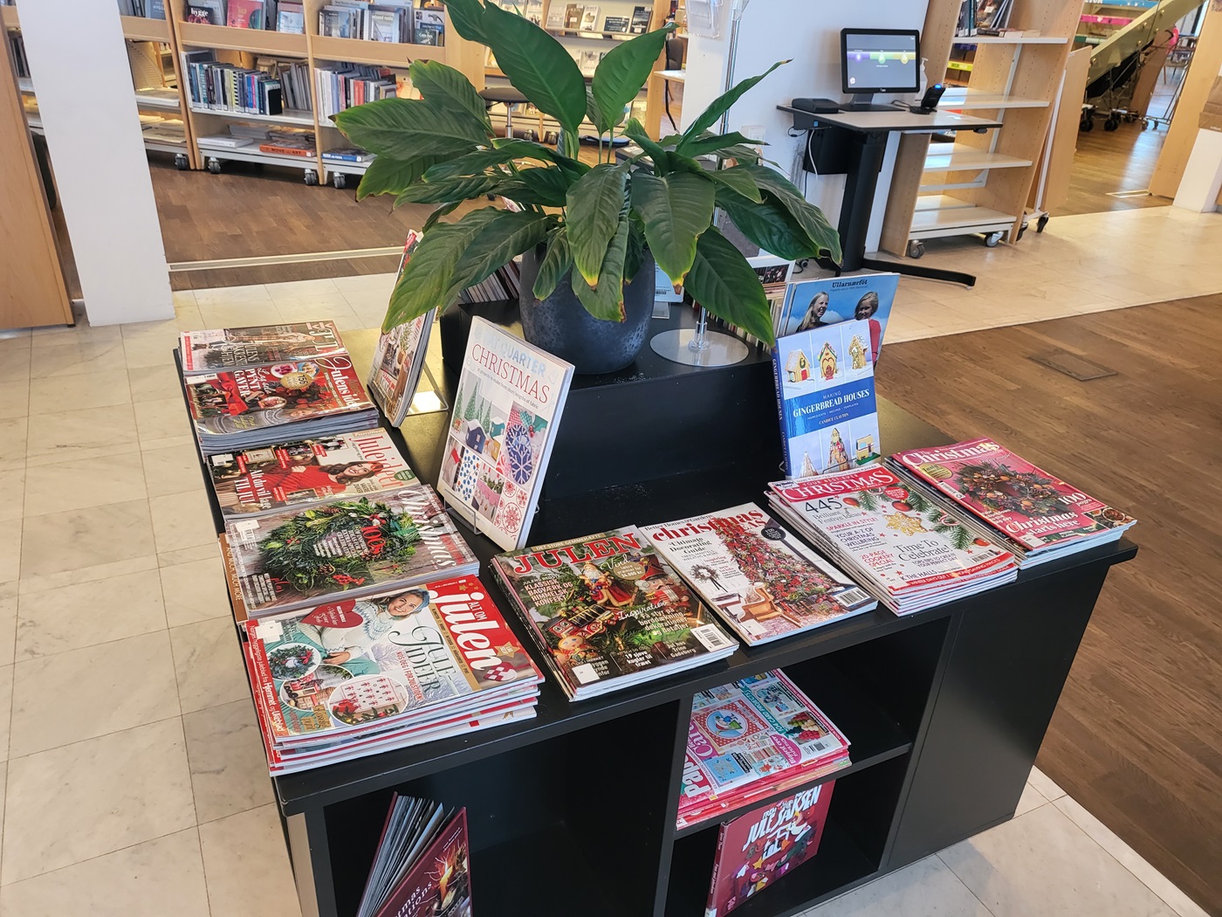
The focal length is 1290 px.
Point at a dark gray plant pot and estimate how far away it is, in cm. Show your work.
Position in the image: (580, 326)
Edges: (522, 309), (648, 330)
Size in the image = √((648 - 522)² + (330 - 309)²) = 128 px
Real size ≈ 17.4 cm
Distance from the camera = focal length · real size / size in the image = 1290 · 17.4 / 128 = 175.4 cm
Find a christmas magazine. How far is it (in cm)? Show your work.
Position in the image: (345, 548)
Edges: (232, 565), (457, 534)
Size in the image = √((457 - 232)² + (565 - 534)²) = 227 px
Real size ≈ 28.2 cm
Distance from the camera = focal length · real size / size in the image = 1290 · 28.2 / 227 = 160.3 cm
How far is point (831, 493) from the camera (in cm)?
181.4
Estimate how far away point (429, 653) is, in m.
1.451
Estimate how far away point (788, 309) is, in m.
1.825
